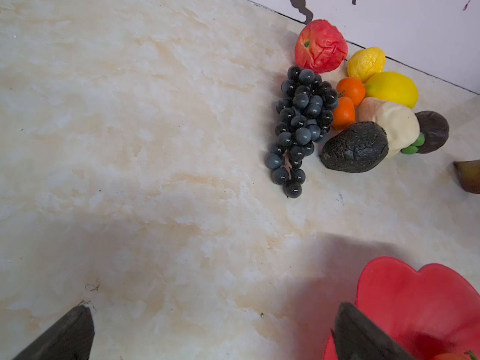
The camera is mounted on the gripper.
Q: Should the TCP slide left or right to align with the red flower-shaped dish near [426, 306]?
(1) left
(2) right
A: (2)
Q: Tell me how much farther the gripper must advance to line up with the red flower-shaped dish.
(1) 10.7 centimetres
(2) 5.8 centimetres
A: (1)
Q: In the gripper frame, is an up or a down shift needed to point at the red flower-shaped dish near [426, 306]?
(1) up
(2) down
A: (2)
